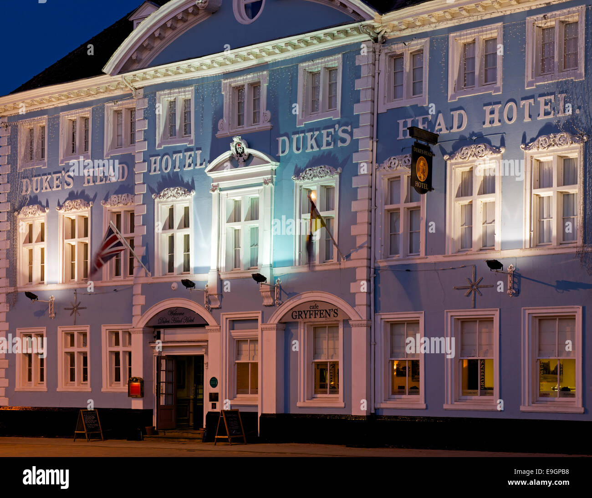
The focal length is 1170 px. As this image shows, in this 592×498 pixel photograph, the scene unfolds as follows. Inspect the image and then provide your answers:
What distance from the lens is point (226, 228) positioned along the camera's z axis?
31703mm

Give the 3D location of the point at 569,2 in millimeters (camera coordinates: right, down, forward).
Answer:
(6064, -5467, 26031)

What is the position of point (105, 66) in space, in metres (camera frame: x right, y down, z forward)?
(-5.48, -5.26, 33.81)

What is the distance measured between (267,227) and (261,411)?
15.7 feet

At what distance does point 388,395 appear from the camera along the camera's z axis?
28.4 m

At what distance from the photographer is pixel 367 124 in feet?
95.3

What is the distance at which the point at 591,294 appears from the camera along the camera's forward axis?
82.6 feet

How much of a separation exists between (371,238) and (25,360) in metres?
13.2

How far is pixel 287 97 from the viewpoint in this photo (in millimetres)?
30812

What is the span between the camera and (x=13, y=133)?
3741cm

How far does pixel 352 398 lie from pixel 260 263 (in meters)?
4.58

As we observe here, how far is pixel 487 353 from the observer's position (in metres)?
26.9

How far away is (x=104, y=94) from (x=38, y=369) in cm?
864

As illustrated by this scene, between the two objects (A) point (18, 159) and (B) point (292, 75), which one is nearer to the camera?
(B) point (292, 75)

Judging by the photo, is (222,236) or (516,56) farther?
(222,236)

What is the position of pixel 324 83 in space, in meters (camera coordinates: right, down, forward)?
(0.74, -4.27, 30.16)

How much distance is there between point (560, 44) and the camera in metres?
26.2

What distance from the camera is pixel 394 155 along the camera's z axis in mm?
28625

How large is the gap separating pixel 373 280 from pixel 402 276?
83 centimetres

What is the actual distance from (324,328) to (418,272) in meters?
3.26
